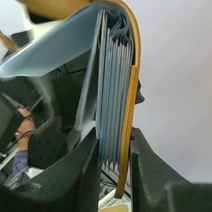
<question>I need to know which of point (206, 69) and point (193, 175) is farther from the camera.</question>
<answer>Point (193, 175).</answer>
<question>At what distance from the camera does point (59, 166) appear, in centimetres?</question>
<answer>9.7cm.</answer>
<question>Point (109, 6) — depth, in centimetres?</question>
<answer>12.2cm.</answer>
